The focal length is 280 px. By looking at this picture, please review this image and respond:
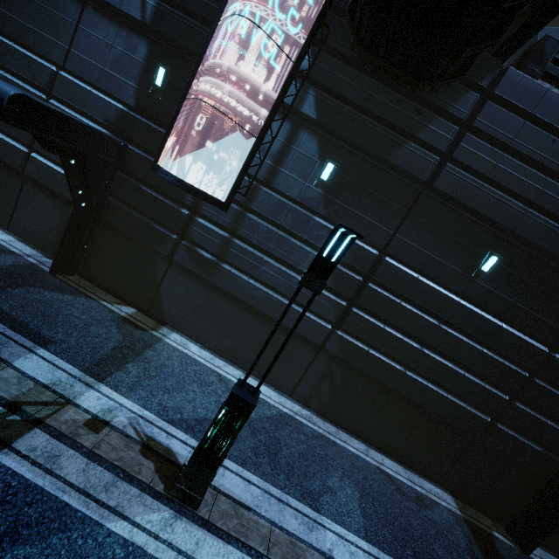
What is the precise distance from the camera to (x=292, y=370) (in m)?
9.86

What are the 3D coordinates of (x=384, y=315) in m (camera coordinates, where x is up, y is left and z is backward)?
(-1.17, -3.38, -8.98)

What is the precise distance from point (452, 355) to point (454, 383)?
93 cm

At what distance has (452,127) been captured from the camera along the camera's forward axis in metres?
7.94

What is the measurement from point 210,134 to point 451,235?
26.9 ft

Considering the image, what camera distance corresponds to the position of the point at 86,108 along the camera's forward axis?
9.05 m

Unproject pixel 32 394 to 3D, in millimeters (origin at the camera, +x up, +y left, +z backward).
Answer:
(-2255, 4845, -5488)

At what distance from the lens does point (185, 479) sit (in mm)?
5074

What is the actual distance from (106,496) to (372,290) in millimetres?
7932

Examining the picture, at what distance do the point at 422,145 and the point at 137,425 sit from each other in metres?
10.4

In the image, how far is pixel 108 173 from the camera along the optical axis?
887 centimetres

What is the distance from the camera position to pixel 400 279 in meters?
8.75

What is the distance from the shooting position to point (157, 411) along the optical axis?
6.64m

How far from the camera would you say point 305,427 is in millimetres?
8977

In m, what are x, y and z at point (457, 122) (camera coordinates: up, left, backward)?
(4.50, -5.10, -8.02)

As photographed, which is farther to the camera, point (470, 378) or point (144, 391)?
point (470, 378)

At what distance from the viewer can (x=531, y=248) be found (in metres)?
8.38

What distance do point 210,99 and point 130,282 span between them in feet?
22.1

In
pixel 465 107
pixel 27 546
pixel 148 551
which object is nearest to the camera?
pixel 27 546

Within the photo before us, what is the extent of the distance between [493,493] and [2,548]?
13180 millimetres

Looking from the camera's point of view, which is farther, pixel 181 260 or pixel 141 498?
pixel 181 260

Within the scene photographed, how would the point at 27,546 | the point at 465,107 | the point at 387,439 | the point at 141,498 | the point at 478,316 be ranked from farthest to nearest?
the point at 387,439
the point at 478,316
the point at 465,107
the point at 141,498
the point at 27,546

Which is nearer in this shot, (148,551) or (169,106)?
(148,551)
